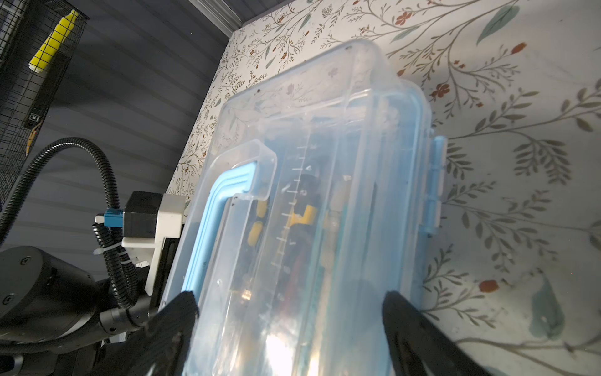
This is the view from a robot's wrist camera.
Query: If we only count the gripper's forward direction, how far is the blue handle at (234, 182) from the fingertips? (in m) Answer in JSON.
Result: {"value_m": 0.096}
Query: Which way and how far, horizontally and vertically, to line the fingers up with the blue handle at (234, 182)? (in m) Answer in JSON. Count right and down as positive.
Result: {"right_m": -0.044, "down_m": -0.009}
